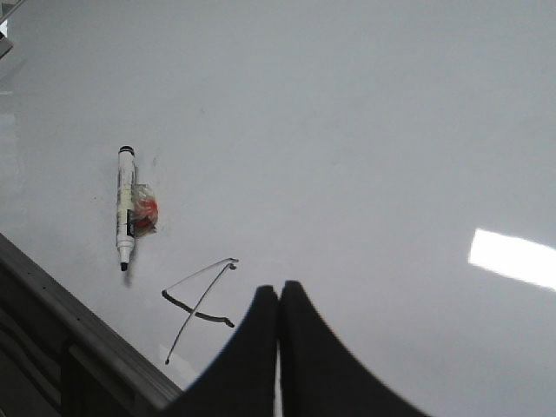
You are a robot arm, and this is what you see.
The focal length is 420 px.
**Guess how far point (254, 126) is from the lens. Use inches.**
16.6 in.

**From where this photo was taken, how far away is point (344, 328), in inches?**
That's 11.2 in.

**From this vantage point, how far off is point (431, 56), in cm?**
Estimated at 37.4 cm.

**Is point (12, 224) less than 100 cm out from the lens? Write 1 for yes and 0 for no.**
1

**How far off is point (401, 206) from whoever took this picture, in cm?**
It's 31.6 cm away.

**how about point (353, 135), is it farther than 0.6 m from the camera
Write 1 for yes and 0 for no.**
0

